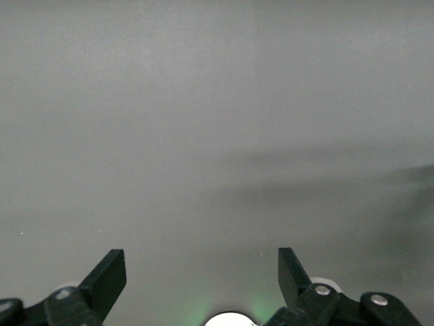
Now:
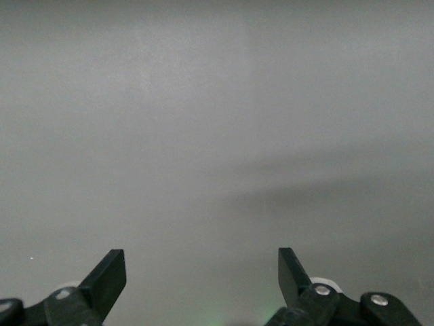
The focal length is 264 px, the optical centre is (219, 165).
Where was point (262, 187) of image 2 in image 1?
[259, 173]
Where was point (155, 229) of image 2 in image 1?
[149, 210]
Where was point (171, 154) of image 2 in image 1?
[170, 135]
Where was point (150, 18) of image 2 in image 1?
out of view
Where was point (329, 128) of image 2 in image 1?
[329, 118]
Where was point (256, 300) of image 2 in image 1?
[246, 285]
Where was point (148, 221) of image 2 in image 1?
[143, 202]
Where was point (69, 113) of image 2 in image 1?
[66, 86]
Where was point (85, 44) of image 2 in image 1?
[85, 14]
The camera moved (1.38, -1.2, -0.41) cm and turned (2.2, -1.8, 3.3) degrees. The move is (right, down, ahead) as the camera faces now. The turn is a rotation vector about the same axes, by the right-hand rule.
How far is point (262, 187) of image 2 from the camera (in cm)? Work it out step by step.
In image 1: (259, 173)
Lens distortion: small
With the camera's turn undone = (259, 173) rotated by (-2.2, 1.8, -3.3) degrees = (268, 181)
Parallax in x = 268 - 262 = 6 px, too small to triangulate
Estimated depth ≈ 57.9 cm
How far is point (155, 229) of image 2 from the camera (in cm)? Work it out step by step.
In image 1: (149, 210)
Lens distortion: small
With the camera's turn undone = (149, 210) rotated by (-2.2, 1.8, -3.3) degrees = (160, 224)
Parallax in x = 160 - 155 = 5 px, too small to triangulate
Estimated depth ≈ 60.5 cm
